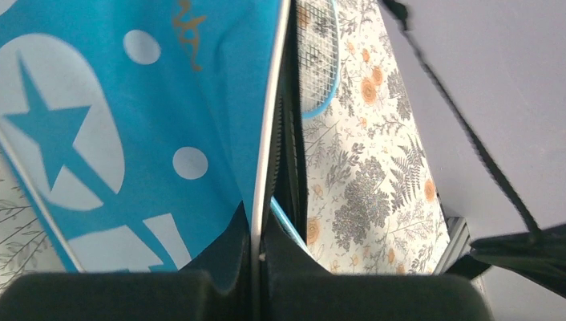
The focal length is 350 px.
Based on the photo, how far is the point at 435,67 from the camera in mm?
632

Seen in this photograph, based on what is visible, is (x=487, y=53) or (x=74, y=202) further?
(x=487, y=53)

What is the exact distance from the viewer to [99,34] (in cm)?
23.4

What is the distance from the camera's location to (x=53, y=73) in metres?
0.219

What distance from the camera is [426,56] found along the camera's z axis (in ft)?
2.070

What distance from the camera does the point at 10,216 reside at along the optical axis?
8.26 inches

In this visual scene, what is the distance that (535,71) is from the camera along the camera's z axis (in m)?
0.552

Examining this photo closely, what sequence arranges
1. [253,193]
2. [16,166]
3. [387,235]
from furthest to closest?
[387,235], [16,166], [253,193]

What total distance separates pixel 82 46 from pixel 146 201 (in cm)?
11.6

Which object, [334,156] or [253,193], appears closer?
[253,193]

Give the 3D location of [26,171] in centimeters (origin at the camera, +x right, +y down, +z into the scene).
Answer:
(-16.7, 0.7, 21.3)

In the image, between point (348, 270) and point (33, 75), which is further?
point (348, 270)

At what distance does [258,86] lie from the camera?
13.0cm

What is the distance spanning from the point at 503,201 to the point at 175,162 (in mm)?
662

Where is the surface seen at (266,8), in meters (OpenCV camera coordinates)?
(-0.007, -0.062, 0.141)

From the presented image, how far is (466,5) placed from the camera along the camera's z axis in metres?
0.561

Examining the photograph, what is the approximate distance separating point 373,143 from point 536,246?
30.9 centimetres

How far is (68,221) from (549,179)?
71.8cm

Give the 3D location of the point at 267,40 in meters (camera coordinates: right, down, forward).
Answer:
(-0.006, -0.046, 0.134)

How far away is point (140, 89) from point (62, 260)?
0.425ft

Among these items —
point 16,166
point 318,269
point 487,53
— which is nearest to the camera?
point 318,269

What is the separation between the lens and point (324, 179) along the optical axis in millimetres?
436

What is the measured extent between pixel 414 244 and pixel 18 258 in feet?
1.781
